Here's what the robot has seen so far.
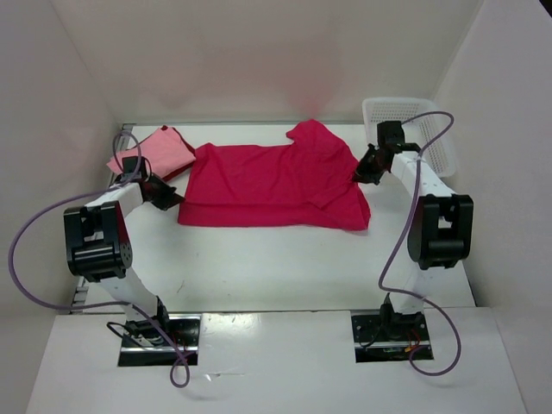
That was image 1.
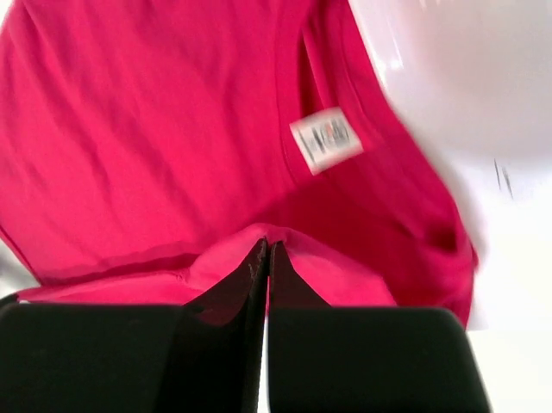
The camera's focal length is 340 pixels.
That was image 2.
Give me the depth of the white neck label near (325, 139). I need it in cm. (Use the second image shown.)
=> 21.2 cm
